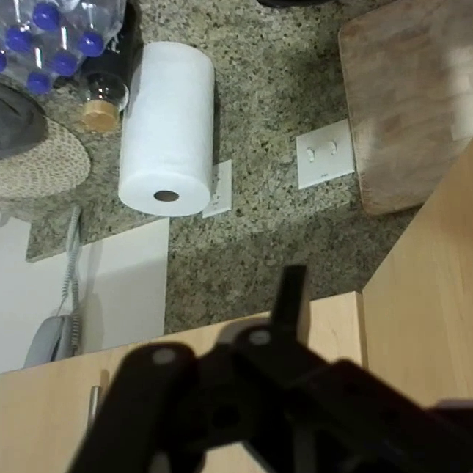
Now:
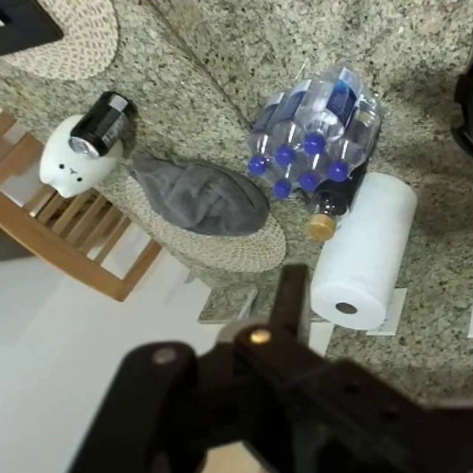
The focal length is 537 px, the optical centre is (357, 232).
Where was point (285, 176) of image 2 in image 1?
[37, 67]
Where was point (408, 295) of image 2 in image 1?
[234, 166]
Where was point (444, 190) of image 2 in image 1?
[236, 44]
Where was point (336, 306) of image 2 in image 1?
[155, 197]
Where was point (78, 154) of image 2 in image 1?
out of view
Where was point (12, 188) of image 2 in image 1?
out of view
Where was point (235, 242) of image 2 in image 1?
[26, 163]
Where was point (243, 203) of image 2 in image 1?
[3, 112]
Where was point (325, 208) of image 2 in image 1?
[98, 93]
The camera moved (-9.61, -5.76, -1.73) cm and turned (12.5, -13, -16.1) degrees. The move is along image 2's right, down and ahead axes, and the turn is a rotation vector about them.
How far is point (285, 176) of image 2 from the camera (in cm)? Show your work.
Match in image 1: (37, 67)
Lens distortion: small
With the camera's turn undone = (37, 67) rotated by (-12.5, 13, 16.1) degrees = (229, 142)
Parallax in x = 229 − 285 = -56 px
Pixels from centre = 229 − 357 = -128 px
Depth = (focal length × move right − pixels from centre × move ahead) ÷ parallax = (537 × (-9.61) − (-128) × (-1.73)) ÷ (-56) = (-5160.57 − 221.44) ÷ (-56) = -5382.01 ÷ (-56) = 96.1 cm
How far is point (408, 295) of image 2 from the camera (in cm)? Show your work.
Match in image 1: (234, 166)
Lens distortion: small
With the camera's turn undone = (234, 166) rotated by (-12.5, 13, 16.1) degrees = (363, 269)
Parallax in x = 363 − 408 = -45 px
Pixels from centre = 363 − 357 = 6 px
Depth = (focal length × move right − pixels from centre × move ahead) ÷ parallax = (537 × (-9.61) − 6 × (-1.73)) ÷ (-45) = (-5160.57 − (-10.38)) ÷ (-45) = -5150.19 ÷ (-45) = 114.4 cm
